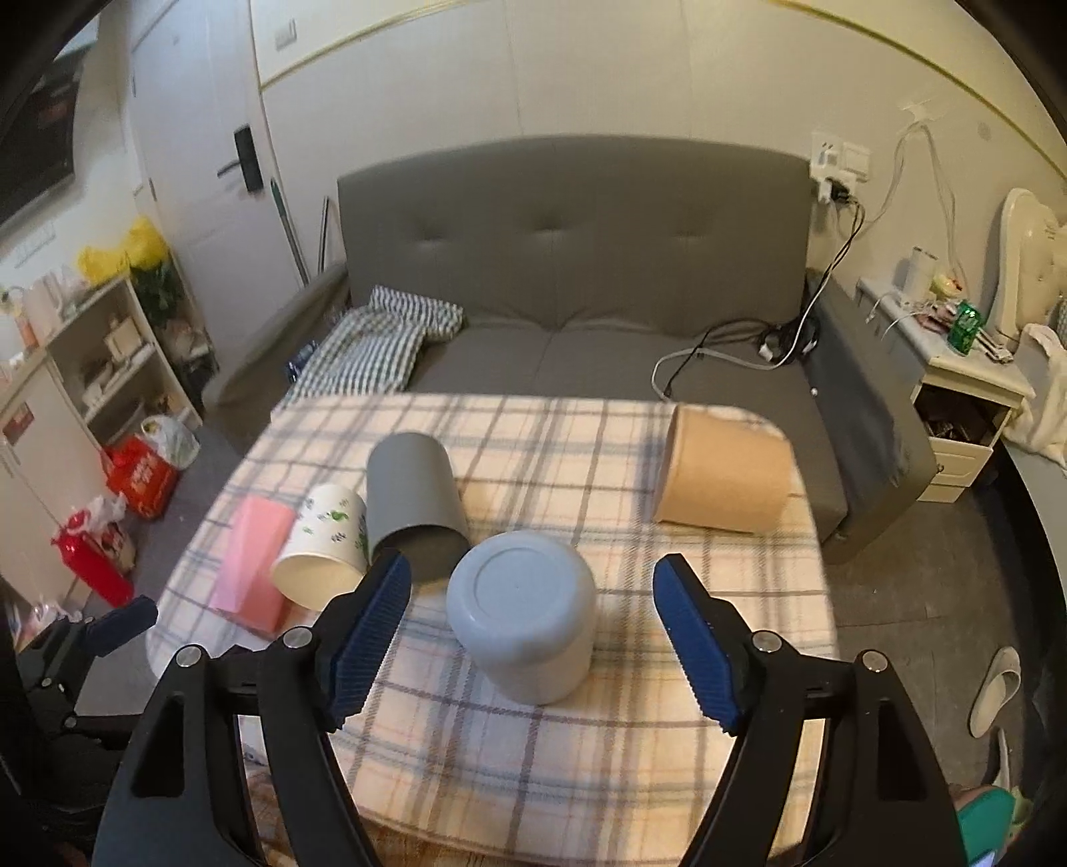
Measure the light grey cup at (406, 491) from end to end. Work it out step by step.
Real size ≈ 11.4 cm
Opposite edges: (392, 434), (429, 581)
Apparent size = √((429 - 392)² + (581 - 434)²) = 152 px
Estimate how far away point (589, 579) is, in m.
0.175
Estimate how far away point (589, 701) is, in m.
0.213
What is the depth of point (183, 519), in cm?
103.5
